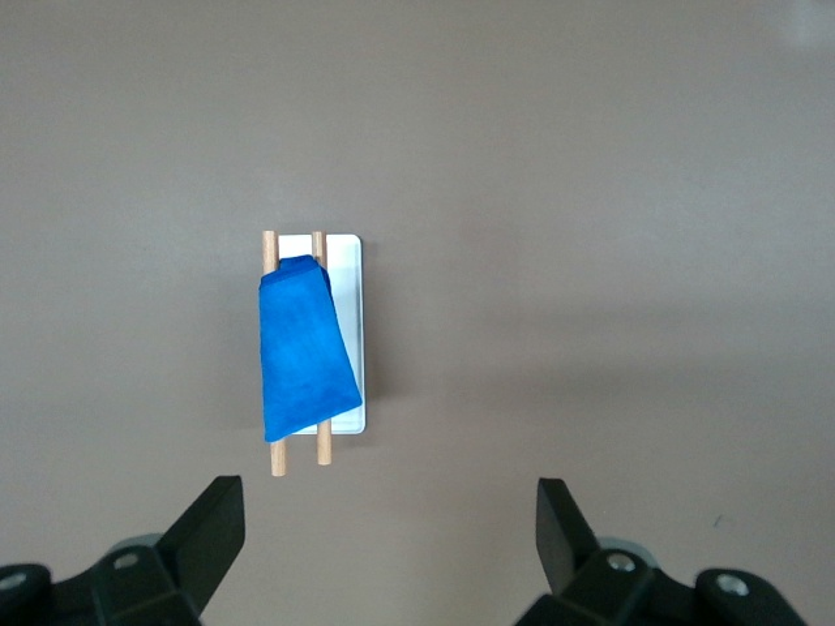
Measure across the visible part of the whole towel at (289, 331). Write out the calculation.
True size: about 15.0 cm
Edge pixels: (273, 272), (314, 423)
Size in the image = sqrt((314 - 273)^2 + (423 - 272)^2) = 156 px
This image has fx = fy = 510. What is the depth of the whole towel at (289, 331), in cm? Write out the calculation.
Depth = focal length * true size / size in the image = 510 * 15.0 / 156 = 49.0 cm
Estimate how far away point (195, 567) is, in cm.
12.1
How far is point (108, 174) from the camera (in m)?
0.60
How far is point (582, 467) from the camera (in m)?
0.63
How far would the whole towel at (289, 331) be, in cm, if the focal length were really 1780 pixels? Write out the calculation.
Depth = focal length * true size / size in the image = 1780 * 15.0 / 156 = 171.2 cm
